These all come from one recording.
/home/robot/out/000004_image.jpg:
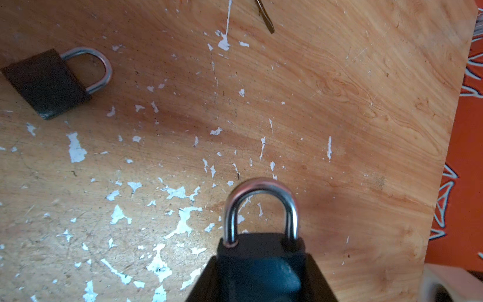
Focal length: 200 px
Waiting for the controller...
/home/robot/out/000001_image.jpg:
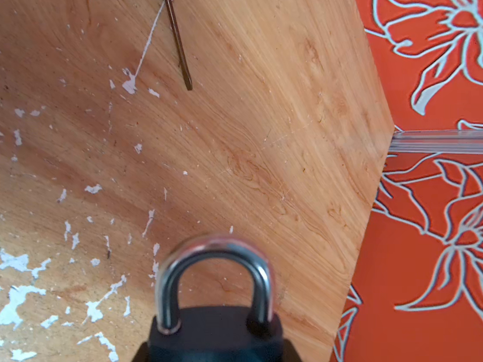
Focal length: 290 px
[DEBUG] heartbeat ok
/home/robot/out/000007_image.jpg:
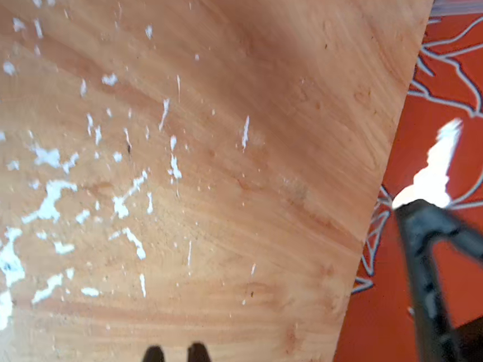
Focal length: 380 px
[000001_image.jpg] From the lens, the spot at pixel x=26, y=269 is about 17.0 centimeters away.
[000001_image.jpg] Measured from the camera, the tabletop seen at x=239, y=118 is 31.0 centimeters away.
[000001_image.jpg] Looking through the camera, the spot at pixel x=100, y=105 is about 19.9 centimeters away.
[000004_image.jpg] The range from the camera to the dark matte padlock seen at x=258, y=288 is 7.7 centimeters.
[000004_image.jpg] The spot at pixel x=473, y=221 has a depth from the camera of 40.4 centimeters.
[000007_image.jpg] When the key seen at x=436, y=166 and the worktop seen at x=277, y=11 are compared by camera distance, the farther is the key.
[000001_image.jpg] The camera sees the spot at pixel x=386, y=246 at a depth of 67.4 centimeters.
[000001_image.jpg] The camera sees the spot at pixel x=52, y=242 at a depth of 18.1 centimeters.
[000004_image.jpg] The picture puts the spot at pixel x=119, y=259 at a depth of 16.9 centimeters.
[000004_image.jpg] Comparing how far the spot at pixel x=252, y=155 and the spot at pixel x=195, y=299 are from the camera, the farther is the spot at pixel x=252, y=155.
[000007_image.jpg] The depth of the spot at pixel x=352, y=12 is 48.3 centimeters.
